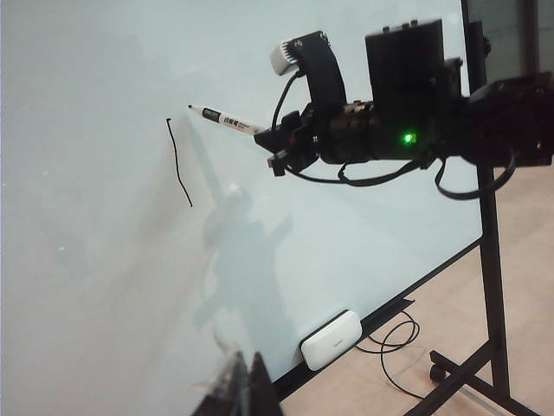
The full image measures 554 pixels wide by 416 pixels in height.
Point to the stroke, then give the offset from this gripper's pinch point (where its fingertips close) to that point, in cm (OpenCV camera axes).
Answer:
(177, 161), offset (-13.9, -10.3, 44.8)

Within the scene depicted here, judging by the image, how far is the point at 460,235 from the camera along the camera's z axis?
2.966 feet

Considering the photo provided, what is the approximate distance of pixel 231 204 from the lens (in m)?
0.598

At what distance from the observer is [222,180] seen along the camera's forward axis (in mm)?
582

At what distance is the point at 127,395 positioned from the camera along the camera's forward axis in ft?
1.901

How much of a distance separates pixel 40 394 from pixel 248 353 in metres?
0.302

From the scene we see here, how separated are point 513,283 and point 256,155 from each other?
159.2 centimetres

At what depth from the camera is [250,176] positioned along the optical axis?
0.604 metres

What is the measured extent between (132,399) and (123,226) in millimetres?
264

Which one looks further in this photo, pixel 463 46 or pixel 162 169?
pixel 463 46

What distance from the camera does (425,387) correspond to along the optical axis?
1.399 m

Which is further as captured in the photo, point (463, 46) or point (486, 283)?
point (486, 283)

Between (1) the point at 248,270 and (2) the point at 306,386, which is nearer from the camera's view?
(1) the point at 248,270

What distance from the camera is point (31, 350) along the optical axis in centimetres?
50.1

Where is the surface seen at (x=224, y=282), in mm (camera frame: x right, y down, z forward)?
(-95, 115, 620)

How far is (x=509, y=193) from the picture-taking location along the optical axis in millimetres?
2443

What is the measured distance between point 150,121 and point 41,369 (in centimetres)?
35.2

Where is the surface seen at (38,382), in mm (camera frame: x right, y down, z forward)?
(-321, 226, 513)

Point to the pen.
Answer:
(227, 120)
